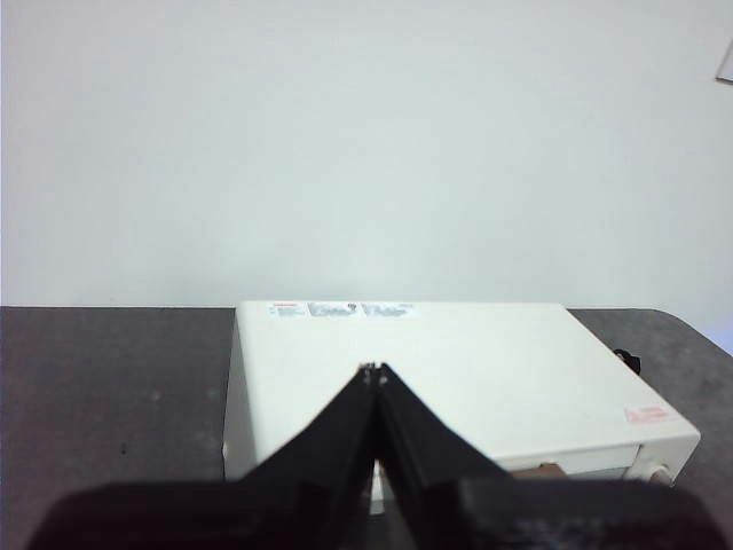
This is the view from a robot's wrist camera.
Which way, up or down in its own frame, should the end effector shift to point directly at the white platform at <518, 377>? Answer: For pointing at the white platform at <518, 377>, the required vertical shift in the gripper's own frame is down.
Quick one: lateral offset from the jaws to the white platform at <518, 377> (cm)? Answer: The off-center distance of the white platform at <518, 377> from the gripper centerline is 11.9 cm to the right.
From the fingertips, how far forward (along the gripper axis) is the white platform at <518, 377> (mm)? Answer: The approach depth from the fingertips to the white platform at <518, 377> is about 275 mm.
